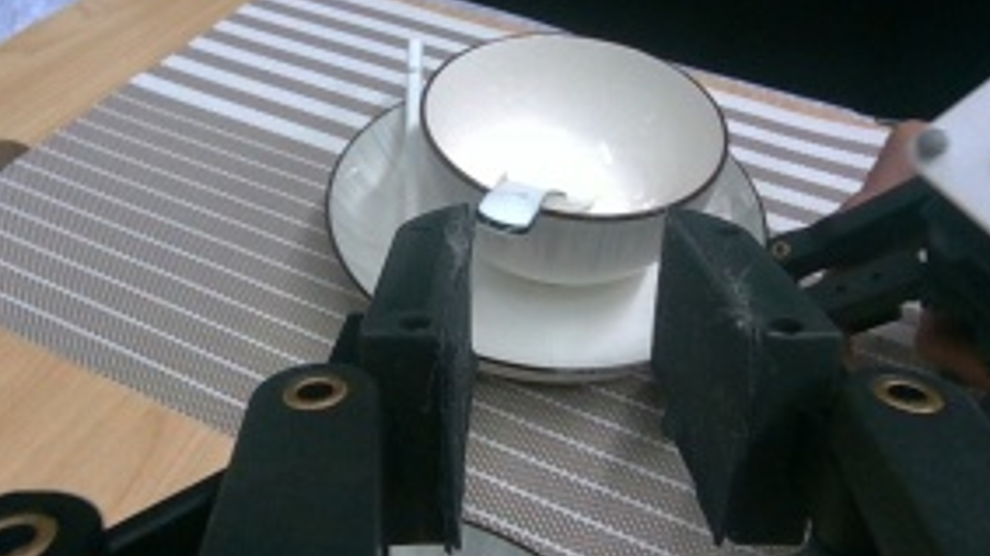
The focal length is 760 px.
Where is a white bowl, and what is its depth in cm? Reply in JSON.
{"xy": [554, 113], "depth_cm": 32.5}
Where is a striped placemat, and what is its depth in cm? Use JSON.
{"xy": [138, 246], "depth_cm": 32.5}
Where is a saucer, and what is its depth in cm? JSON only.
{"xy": [554, 333], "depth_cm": 29.2}
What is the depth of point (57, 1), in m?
1.69
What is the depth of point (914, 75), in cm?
115.5
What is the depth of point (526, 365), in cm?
25.2
